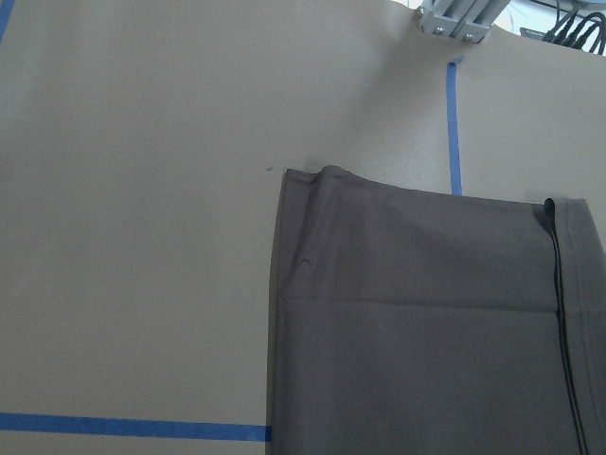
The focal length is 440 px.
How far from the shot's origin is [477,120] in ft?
1.408

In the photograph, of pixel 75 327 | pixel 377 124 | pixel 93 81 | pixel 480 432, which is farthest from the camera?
pixel 377 124

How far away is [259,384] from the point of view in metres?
0.310

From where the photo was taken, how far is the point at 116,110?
0.353m

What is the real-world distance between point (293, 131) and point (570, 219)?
273 millimetres

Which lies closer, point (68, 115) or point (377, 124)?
point (68, 115)

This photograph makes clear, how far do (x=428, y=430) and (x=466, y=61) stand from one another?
1.157ft

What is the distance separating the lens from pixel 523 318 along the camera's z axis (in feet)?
1.211

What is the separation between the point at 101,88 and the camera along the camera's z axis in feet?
1.168

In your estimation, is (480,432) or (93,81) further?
(93,81)

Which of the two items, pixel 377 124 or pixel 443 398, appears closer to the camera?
pixel 443 398

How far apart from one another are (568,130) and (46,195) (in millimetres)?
483

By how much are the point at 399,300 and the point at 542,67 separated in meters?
0.316

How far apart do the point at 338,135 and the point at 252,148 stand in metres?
0.079

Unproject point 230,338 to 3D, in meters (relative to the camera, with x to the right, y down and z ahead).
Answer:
(-0.052, 0.078, 0.316)

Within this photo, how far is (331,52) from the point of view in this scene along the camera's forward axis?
417 mm

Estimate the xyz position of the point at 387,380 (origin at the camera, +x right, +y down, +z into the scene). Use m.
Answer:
(0.063, 0.112, 0.328)

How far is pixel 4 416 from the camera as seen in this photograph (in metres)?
0.273

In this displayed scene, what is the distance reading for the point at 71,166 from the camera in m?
0.331

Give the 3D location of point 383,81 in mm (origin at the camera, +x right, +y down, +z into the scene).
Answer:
(77, -141, 419)

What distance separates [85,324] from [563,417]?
368mm

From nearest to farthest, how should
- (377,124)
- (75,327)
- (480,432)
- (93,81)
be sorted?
1. (75,327)
2. (480,432)
3. (93,81)
4. (377,124)

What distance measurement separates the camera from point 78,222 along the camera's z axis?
0.319m
